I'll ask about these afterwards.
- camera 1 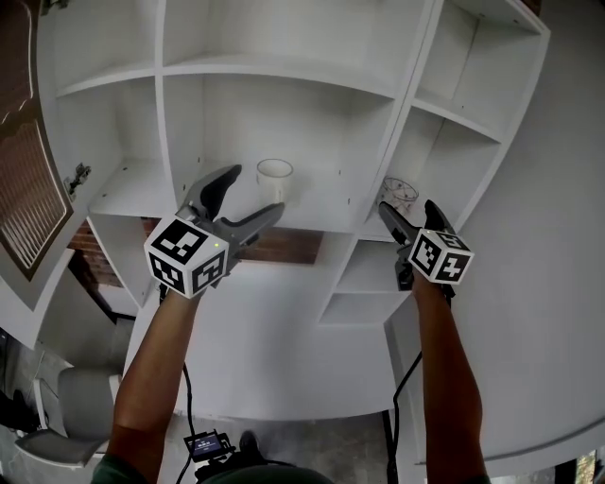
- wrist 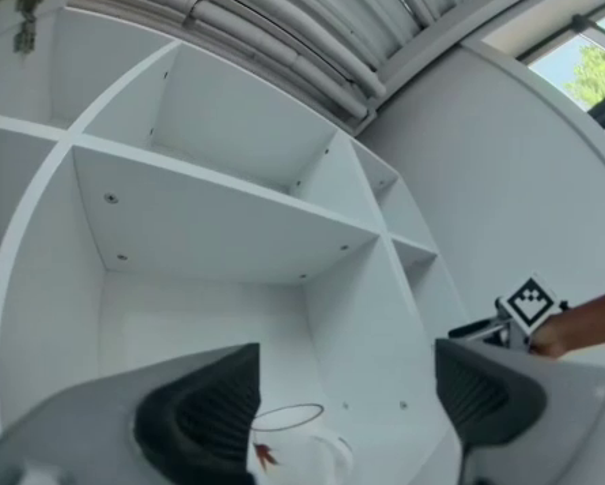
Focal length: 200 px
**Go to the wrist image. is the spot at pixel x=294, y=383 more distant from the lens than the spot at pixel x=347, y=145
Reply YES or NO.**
NO

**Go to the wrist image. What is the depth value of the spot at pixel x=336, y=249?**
About 35.8cm from the camera.

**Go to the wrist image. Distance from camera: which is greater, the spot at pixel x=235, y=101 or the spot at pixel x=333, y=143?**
I think the spot at pixel x=333, y=143.

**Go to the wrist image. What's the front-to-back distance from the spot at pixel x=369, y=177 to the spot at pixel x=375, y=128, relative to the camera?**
51.1cm farther.

